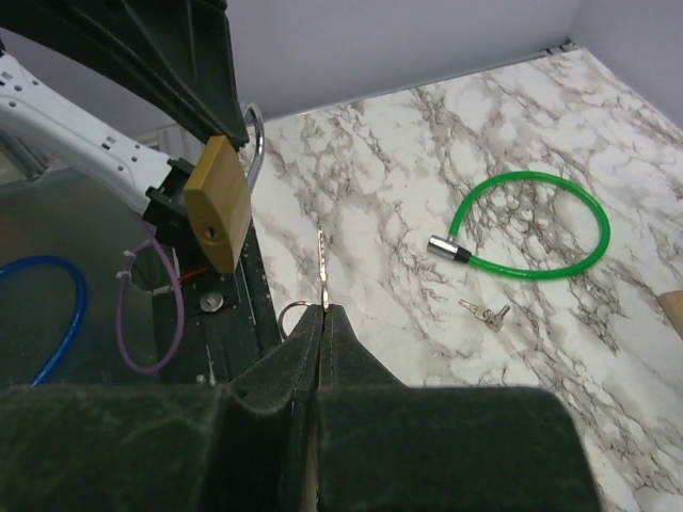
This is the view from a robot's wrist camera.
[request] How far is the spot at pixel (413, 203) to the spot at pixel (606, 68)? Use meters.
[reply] It's about 0.501 meters.
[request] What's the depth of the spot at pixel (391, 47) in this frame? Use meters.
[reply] 0.751 meters from the camera.
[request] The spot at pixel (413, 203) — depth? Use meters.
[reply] Its depth is about 0.629 meters.
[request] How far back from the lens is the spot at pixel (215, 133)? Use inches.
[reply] Roughly 8.6 inches from the viewpoint.
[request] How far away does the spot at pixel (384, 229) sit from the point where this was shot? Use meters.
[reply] That's 0.604 meters.
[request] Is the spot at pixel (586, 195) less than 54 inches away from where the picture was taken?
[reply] yes
